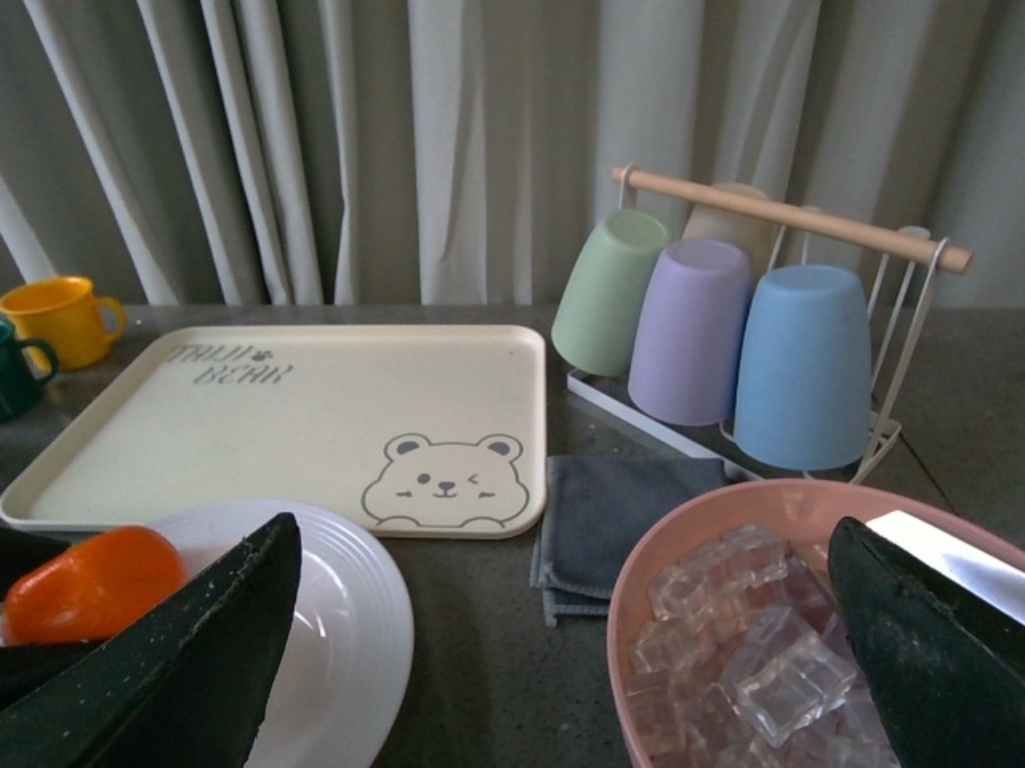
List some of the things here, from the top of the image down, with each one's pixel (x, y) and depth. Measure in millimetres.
1. purple cup: [691, 325]; 379 mm
2. green cup: [594, 325]; 444 mm
3. yellow mug: [82, 327]; 589 mm
4. blue cup: [804, 381]; 347 mm
5. green cup: [20, 388]; 539 mm
6. cream tray: [393, 431]; 506 mm
7. dark gray cloth: [598, 509]; 411 mm
8. pink bowl: [803, 512]; 305 mm
9. clear ice cube: [763, 560]; 292 mm
10. clear ice cube: [713, 560]; 291 mm
11. clear ice cube: [804, 592]; 291 mm
12. clear ice cube: [687, 597]; 281 mm
13. clear ice cube: [668, 644]; 269 mm
14. clear ice cube: [806, 680]; 253 mm
15. white plate: [337, 695]; 304 mm

